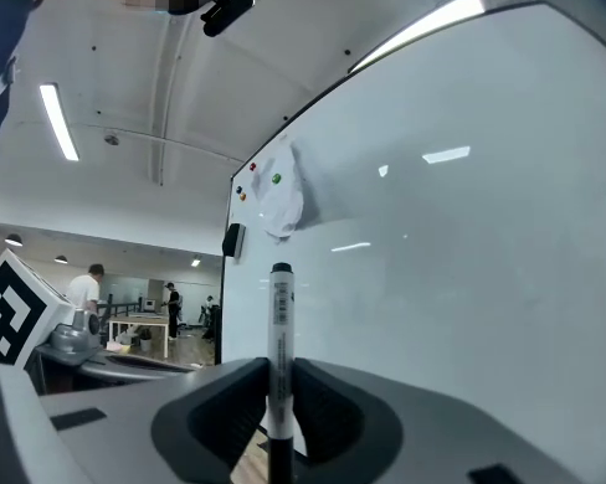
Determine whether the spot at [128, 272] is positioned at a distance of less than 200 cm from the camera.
No

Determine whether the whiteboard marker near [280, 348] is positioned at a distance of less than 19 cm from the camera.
Yes

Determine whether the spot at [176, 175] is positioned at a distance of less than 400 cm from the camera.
Yes

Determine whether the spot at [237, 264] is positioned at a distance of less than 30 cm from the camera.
No

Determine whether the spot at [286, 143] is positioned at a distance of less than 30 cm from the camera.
No

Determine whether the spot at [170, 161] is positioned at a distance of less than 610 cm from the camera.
Yes

